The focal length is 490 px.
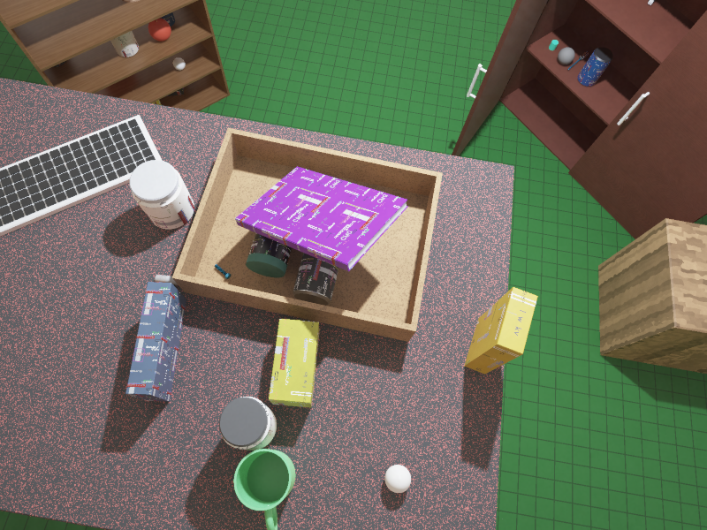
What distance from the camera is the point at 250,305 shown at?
848mm

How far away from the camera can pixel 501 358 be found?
2.386 ft

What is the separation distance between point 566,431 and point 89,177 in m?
1.528

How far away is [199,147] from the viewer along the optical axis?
972 mm

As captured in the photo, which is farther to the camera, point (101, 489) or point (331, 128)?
point (331, 128)

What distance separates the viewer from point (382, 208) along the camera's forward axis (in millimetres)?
772

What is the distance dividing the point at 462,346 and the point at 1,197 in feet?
2.851

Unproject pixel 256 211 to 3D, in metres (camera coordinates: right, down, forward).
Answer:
(-0.161, -0.089, 0.820)

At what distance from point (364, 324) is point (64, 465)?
50.8 cm

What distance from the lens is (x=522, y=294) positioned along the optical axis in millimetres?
709

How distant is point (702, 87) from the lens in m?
1.357

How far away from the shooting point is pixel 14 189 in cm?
90.1

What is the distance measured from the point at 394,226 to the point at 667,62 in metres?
1.062

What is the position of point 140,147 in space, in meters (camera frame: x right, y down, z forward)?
(-0.407, -0.224, 0.944)

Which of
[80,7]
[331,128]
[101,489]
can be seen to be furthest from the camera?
[331,128]

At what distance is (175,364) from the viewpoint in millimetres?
813

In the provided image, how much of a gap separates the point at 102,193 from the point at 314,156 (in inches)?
15.79

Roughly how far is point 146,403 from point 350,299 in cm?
37.3

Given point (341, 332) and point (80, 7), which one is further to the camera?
point (80, 7)

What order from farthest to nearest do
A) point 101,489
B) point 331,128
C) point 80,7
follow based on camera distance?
point 331,128
point 80,7
point 101,489

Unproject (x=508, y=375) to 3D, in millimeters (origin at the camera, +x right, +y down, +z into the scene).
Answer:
(518, 370, 1647)

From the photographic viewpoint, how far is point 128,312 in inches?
33.23

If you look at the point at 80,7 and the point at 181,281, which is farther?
the point at 80,7
